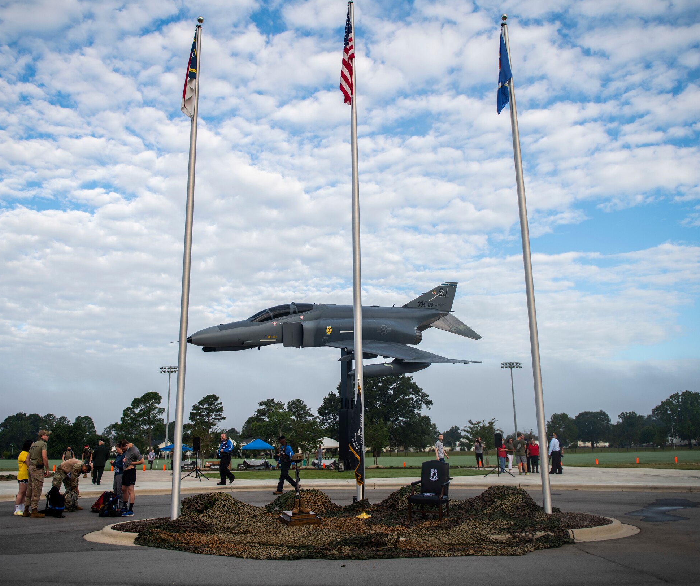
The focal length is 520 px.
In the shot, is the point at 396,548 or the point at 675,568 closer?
the point at 675,568

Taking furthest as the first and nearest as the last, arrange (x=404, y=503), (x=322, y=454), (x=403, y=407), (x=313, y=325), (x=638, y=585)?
(x=403, y=407) → (x=322, y=454) → (x=313, y=325) → (x=404, y=503) → (x=638, y=585)

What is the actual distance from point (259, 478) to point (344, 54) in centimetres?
1766

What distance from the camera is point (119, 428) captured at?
226 feet

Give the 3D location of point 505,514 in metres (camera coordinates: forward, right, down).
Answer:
(9.34, 2.79, 3.97)

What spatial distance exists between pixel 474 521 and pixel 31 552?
276 inches

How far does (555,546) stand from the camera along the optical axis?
7.78m

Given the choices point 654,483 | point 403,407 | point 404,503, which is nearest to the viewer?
point 404,503

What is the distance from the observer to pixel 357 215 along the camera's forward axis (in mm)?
12916

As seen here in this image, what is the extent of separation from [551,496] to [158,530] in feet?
37.4

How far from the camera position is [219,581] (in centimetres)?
598

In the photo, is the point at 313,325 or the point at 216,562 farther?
the point at 313,325

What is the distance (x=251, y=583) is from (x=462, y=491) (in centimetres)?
1231

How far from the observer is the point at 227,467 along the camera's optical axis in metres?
18.9

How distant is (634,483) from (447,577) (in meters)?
14.4

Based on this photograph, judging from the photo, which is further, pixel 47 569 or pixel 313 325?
pixel 313 325

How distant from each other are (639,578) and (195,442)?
56.4 feet

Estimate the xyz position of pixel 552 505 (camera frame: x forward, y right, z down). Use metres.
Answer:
(12.75, 4.96, 5.19)

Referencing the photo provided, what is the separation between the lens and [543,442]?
9969 millimetres

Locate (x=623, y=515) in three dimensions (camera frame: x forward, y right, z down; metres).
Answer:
(11.07, 5.82, 4.74)

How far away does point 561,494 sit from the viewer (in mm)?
15445

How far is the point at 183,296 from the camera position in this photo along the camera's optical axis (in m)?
10.5

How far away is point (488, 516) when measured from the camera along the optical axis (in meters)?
9.38
